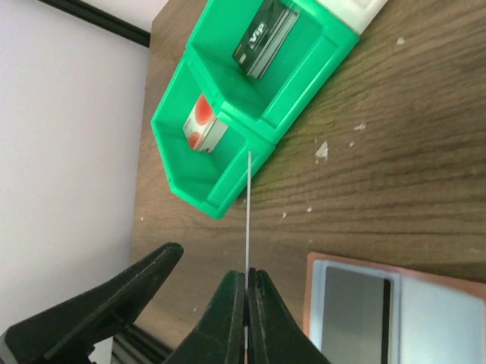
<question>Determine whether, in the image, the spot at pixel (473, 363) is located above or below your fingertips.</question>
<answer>below</answer>
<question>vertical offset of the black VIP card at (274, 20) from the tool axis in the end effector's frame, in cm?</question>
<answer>up: 9.7</answer>
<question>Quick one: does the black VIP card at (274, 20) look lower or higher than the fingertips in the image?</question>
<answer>higher</answer>
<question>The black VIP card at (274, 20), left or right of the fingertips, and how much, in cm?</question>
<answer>right: 3.2</answer>
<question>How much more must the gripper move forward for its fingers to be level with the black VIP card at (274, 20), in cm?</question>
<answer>31.7</answer>
